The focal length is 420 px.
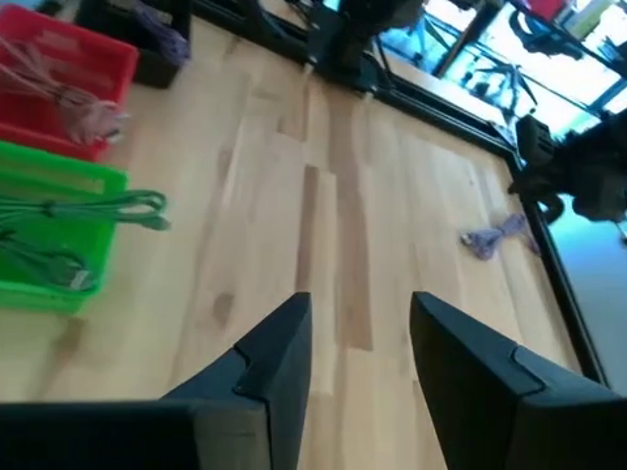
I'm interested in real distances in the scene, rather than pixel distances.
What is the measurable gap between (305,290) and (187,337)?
0.12m

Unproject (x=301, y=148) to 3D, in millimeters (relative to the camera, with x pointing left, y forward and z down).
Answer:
(16, 549, -112)

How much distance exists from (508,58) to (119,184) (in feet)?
12.05

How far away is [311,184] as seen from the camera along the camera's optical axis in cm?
51.9

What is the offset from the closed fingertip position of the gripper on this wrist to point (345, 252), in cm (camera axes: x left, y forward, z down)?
(-2.2, 37.0, 0.1)

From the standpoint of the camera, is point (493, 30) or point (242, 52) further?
point (493, 30)

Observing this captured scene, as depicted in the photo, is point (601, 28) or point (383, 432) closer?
point (383, 432)

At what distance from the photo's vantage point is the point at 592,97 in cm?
358.1

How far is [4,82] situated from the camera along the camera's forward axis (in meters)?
0.38

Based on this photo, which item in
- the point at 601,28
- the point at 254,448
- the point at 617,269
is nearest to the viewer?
the point at 254,448

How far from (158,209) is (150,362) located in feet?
0.39

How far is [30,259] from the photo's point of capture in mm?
284

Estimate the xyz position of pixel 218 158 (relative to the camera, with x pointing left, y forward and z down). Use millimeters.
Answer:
(105, 477, -86)

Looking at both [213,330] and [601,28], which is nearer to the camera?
[213,330]

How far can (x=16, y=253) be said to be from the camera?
28.7 centimetres

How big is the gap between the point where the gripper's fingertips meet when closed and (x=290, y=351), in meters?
0.04

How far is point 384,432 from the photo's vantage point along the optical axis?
0.37 metres

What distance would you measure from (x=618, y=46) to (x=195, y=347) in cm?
288.1

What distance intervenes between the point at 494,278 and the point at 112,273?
467 millimetres

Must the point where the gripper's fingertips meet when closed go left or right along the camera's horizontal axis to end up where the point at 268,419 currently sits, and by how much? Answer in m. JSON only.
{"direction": "left", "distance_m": 0.020}

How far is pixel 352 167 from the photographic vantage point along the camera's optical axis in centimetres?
57.3

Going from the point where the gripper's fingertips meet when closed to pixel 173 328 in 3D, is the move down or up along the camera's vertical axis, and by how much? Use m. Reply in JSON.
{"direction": "down", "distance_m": 0.057}

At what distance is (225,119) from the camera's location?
51.8cm

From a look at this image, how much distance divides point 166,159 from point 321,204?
17.9 cm

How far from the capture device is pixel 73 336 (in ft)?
1.03

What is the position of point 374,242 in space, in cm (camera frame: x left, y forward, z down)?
(-7.3, 50.9, 0.9)

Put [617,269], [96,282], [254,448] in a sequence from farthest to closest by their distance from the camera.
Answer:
[617,269] → [96,282] → [254,448]
